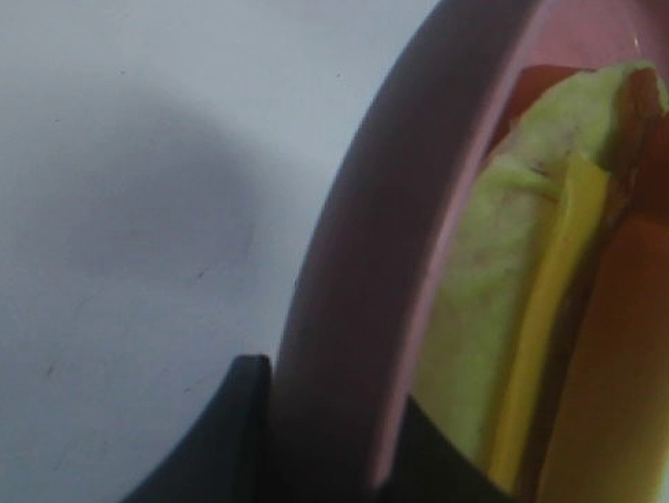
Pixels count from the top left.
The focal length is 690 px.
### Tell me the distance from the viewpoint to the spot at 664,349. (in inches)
4.6

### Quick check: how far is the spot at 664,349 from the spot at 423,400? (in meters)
0.040

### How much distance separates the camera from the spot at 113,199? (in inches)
10.9

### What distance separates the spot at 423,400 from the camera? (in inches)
4.6

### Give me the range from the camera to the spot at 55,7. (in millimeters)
238

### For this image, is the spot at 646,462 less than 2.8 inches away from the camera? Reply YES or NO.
NO

